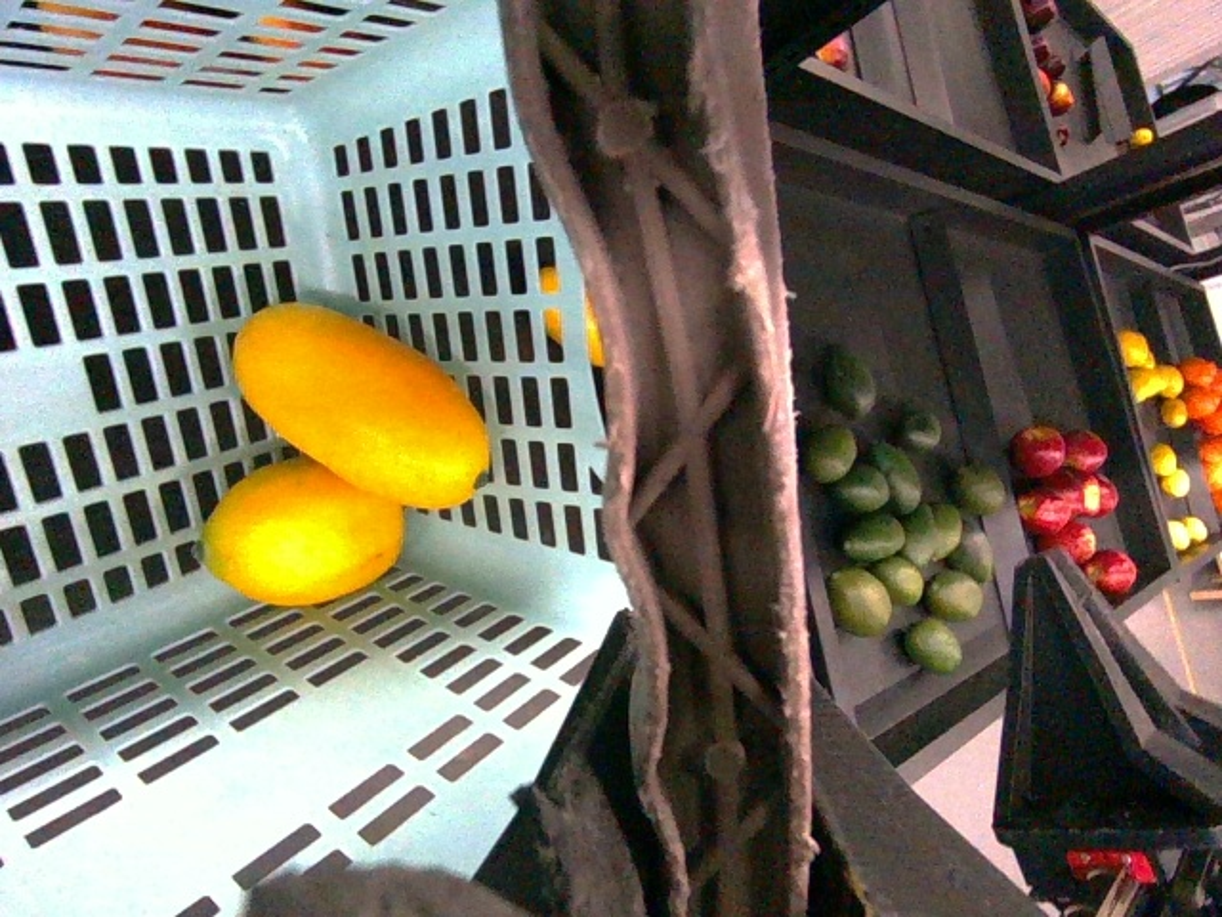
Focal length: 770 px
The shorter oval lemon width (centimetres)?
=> about 6.8 cm
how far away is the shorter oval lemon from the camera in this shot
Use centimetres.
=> about 28.6 cm
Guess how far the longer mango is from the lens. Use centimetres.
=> about 28.0 cm
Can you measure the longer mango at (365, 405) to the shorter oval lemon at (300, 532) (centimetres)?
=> about 5.4 cm
